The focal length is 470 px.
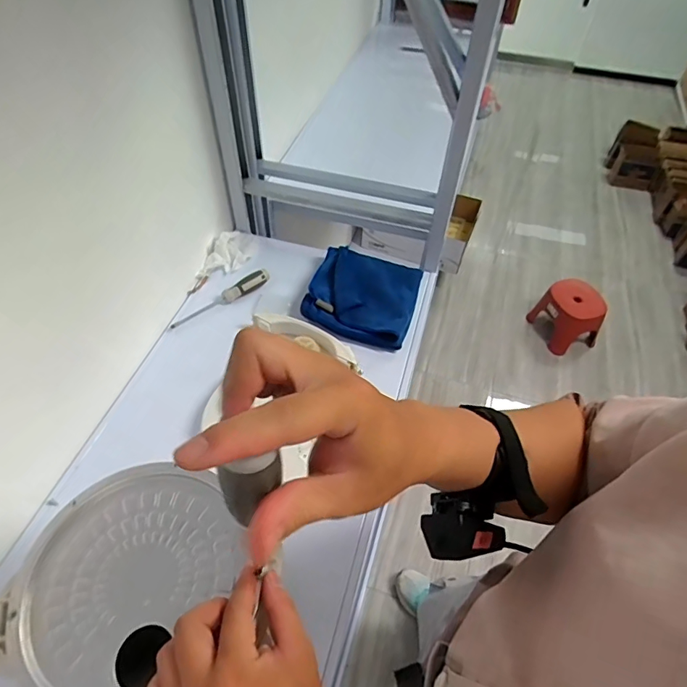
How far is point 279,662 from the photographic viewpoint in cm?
30.9

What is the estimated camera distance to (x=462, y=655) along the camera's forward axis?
0.347 m

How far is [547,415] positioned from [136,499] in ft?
1.178

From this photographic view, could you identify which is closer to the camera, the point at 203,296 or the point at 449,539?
the point at 449,539

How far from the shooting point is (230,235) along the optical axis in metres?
0.894

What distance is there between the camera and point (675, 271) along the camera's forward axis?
7.566ft

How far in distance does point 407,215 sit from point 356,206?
0.097 m

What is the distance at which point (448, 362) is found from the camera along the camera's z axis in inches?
85.87

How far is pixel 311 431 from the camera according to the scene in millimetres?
207

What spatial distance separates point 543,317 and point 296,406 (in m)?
1.992

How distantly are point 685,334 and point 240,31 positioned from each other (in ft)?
6.896

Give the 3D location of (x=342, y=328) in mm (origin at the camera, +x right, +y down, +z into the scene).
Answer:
(-2, -24, 762)

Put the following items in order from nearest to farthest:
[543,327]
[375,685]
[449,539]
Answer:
[449,539] < [375,685] < [543,327]

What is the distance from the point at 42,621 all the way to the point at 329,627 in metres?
1.153

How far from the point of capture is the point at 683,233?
2.309 meters

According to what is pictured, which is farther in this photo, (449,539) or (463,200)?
(463,200)

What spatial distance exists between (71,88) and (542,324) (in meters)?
1.875

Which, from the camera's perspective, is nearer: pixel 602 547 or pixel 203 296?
pixel 602 547

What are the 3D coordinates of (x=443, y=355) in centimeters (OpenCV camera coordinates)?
(45.9, 5.5, 216.7)

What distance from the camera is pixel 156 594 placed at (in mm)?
365

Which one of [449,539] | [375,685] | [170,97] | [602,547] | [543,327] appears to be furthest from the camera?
[543,327]

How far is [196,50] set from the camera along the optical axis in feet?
2.249

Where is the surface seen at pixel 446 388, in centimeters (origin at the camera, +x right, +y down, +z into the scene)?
(41.3, 18.3, 189.5)
